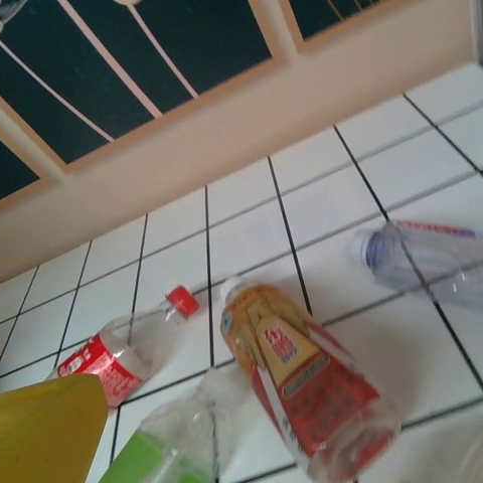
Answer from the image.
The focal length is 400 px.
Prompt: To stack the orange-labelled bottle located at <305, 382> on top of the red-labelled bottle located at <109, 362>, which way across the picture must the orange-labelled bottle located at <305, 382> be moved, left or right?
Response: left

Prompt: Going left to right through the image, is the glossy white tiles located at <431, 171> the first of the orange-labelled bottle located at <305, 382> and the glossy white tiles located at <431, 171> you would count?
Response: no

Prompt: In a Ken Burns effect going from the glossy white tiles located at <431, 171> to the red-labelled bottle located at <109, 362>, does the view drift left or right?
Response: left

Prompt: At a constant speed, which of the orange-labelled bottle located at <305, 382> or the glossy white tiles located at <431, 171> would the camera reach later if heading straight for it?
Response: the glossy white tiles

